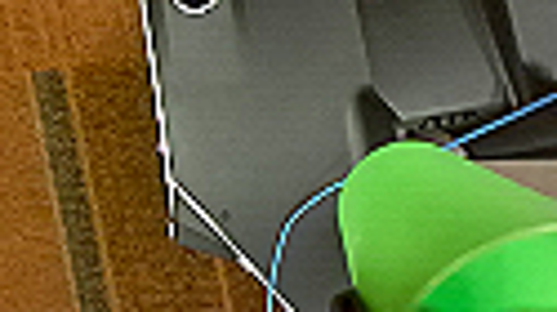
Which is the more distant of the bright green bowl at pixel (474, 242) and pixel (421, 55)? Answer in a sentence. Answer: Between pixel (421, 55) and the bright green bowl at pixel (474, 242), the one that lies farther from the camera is pixel (421, 55).
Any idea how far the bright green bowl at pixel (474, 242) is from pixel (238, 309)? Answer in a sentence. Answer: The bright green bowl at pixel (474, 242) and pixel (238, 309) sit about 67.6cm from each other.
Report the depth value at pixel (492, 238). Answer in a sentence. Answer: Along the camera's viewing axis, pixel (492, 238) is 10.5cm out.
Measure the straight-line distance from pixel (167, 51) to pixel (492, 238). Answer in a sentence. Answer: The estimated distance from pixel (492, 238) to pixel (167, 51) is 37.2cm.
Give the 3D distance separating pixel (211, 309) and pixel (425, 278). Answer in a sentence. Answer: The direct distance between pixel (211, 309) and pixel (425, 278) works out to 66.7cm.
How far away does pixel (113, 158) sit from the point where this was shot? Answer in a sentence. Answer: Pixel (113, 158) sits 67.2cm from the camera.
